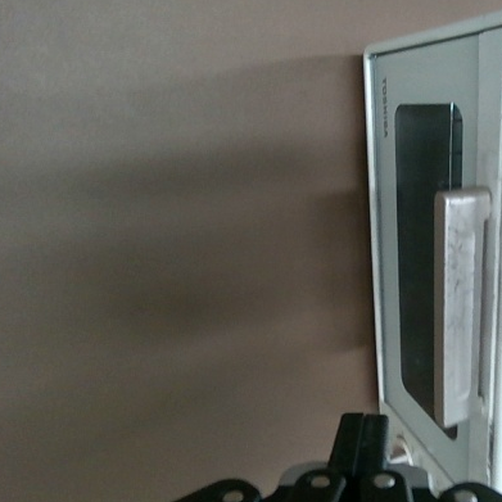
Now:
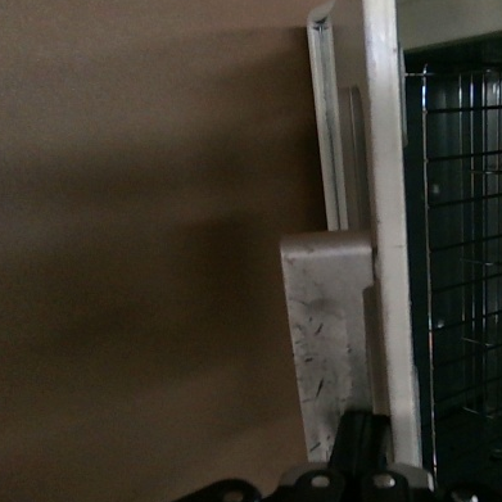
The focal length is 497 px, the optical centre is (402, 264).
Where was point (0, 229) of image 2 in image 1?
[149, 189]
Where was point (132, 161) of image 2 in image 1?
[236, 147]
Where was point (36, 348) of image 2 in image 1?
[163, 275]
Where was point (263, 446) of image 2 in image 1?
[310, 370]
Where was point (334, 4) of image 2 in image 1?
[386, 44]
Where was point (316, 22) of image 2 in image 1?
[370, 54]
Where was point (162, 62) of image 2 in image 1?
[261, 78]
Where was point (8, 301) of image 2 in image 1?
[149, 239]
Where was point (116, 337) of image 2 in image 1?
[214, 273]
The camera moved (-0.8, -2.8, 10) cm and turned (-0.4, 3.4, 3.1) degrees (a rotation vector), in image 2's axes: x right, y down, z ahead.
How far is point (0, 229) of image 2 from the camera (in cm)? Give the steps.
In image 1: (149, 189)
Lens distortion: too large to triangulate
Estimated depth ≈ 23.8 cm
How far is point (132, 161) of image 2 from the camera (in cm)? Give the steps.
In image 1: (236, 147)
Lens distortion: small
Corrected for the turn = (236, 147) rotated by (0.4, -3.4, -3.1) degrees = (196, 151)
Parallax in x = 196 − 132 = 64 px
Pixels from centre = 196 − 402 = -206 px
Depth = (focal length × move right − pixels from centre × move ahead) ÷ parallax = (497 × (-0.8) − (-206) × 10) ÷ 64 = (-397.6 − (-2060)) ÷ 64 = 1662.4 ÷ 64 = 26.0 cm
